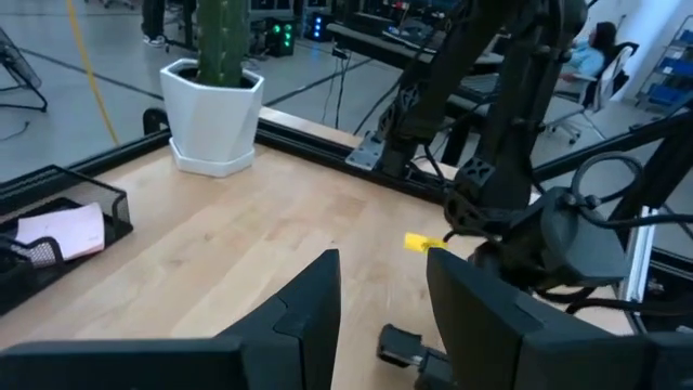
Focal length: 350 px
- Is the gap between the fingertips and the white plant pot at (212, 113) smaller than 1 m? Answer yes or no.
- Yes.
